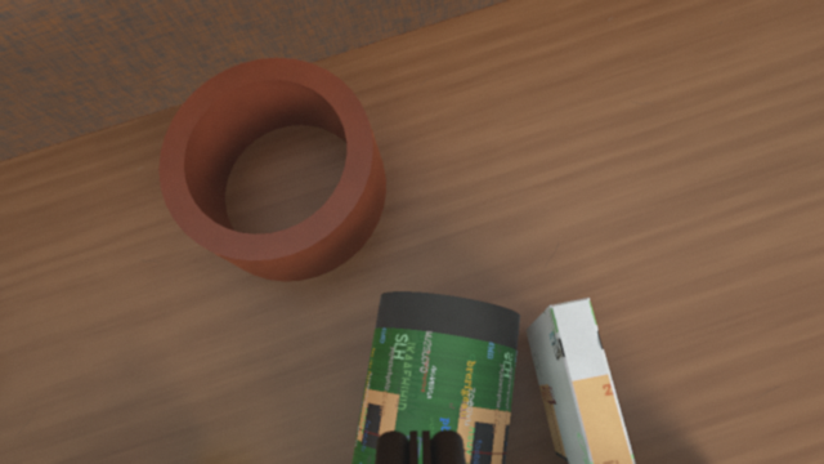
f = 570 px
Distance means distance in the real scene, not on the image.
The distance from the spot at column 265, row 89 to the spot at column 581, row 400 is 20.0cm.
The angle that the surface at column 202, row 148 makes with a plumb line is 0°.
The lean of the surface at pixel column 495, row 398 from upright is 41°.
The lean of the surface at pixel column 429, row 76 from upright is 90°.
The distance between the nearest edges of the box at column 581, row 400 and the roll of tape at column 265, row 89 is 9.1cm.
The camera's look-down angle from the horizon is 73°.
